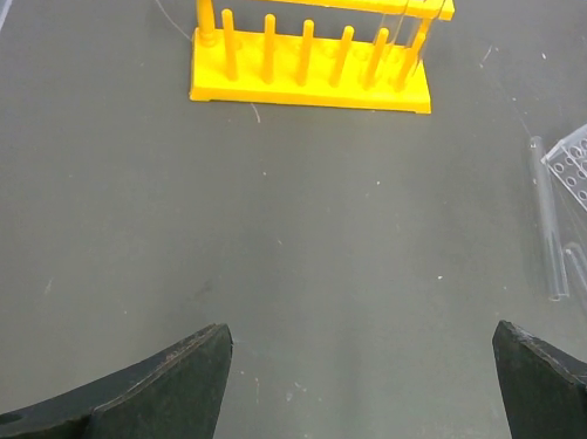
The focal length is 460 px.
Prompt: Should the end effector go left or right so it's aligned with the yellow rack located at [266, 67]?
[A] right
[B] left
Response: B

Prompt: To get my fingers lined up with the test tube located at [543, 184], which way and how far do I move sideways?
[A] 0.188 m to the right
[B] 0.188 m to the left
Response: A

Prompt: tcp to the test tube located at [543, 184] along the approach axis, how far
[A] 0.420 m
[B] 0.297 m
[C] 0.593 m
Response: B

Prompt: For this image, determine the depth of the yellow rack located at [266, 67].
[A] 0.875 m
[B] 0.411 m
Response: B

